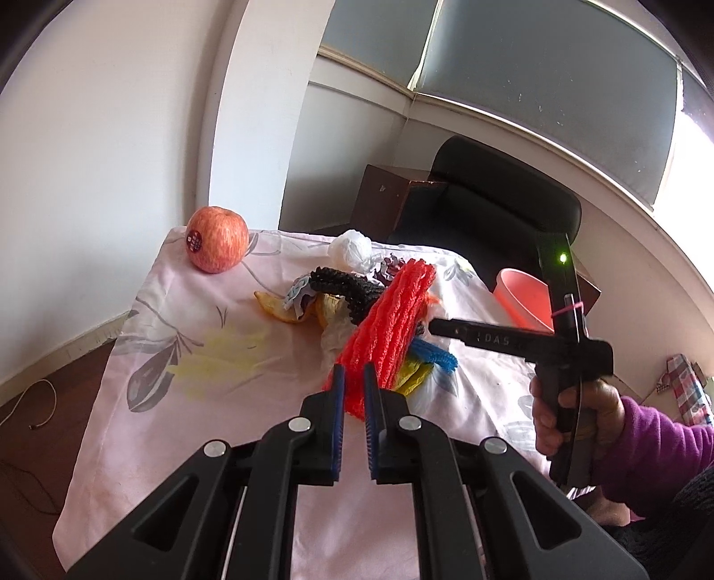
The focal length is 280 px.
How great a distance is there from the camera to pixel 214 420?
0.561 ft

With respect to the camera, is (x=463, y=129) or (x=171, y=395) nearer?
(x=171, y=395)

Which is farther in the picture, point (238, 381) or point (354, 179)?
point (354, 179)

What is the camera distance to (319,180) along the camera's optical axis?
1.243 m

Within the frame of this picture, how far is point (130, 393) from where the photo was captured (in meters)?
0.152

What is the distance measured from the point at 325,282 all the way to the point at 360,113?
1.294 metres

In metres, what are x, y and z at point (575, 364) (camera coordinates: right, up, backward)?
(0.156, -0.044, -0.145)

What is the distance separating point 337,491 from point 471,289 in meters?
0.379

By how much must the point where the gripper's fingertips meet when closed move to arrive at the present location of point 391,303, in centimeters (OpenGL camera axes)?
(2.1, 3.4, -3.0)

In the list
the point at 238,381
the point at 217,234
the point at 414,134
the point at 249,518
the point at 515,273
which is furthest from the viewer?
the point at 414,134

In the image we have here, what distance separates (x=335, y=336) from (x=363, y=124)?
53.59 inches

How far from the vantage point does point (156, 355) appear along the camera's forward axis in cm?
19.1

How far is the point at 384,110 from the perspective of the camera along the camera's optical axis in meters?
1.237

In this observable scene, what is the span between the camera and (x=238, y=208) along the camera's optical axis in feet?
2.378

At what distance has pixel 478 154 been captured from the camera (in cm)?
112.3

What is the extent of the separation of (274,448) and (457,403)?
0.225 m

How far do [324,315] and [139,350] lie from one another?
176 mm

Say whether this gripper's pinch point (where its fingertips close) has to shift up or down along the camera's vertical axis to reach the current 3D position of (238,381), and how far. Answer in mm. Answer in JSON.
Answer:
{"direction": "down", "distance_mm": 30}

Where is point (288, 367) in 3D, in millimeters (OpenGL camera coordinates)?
(-59, -57, -232)

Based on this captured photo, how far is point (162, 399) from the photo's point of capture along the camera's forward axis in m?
0.166

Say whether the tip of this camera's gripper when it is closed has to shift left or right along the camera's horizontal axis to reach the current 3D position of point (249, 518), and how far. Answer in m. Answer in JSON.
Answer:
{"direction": "left", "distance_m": 0.021}

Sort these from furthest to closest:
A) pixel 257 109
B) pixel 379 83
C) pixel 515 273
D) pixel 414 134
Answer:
pixel 414 134 → pixel 379 83 → pixel 257 109 → pixel 515 273

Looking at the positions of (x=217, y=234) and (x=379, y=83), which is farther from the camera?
(x=379, y=83)

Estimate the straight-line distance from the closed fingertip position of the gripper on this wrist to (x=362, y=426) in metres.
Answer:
0.097

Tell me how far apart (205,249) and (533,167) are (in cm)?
149.9

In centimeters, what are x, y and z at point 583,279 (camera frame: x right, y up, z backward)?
(68.2, 6.9, -61.2)

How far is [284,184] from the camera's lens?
2.637 feet
